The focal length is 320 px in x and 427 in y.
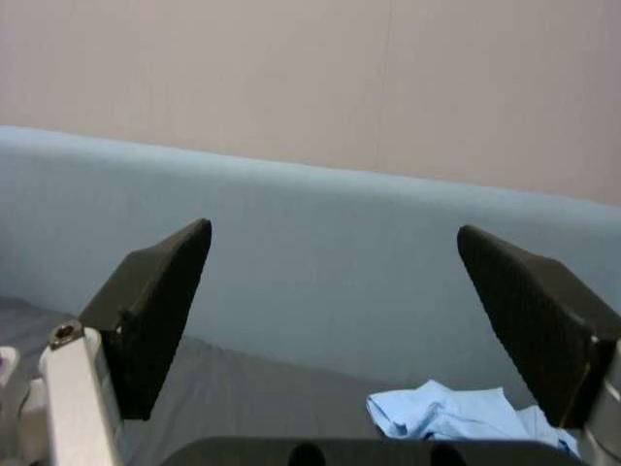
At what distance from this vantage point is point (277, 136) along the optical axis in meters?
0.880

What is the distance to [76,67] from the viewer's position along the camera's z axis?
931mm

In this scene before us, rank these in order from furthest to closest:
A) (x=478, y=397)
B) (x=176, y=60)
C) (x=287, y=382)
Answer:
1. (x=176, y=60)
2. (x=287, y=382)
3. (x=478, y=397)

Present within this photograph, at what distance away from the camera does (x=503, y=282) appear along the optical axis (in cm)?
10.2

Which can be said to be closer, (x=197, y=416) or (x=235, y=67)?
(x=197, y=416)

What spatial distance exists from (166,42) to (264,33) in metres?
0.285

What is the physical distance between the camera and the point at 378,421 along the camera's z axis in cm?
58.7

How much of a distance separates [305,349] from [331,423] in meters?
0.235

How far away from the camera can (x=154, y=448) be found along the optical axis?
1.569 feet

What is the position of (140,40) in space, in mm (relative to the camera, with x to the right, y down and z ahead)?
(-478, -415, 887)

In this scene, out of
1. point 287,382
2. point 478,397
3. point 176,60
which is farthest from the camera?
point 176,60

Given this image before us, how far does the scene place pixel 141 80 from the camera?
0.909 metres

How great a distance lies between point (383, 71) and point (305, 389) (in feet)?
2.017

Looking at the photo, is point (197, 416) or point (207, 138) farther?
point (207, 138)

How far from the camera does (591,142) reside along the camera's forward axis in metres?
0.774

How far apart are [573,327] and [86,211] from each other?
1057mm

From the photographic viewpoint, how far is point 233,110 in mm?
885

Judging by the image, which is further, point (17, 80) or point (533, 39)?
point (17, 80)

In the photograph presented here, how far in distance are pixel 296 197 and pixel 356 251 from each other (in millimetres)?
178

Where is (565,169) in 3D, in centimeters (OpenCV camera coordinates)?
(65.2, -12.5, 79.3)

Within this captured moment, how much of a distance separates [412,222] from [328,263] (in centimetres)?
21.4

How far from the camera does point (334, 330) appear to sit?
80.1cm

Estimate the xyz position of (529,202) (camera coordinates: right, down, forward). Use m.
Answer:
(0.515, -0.057, 0.729)
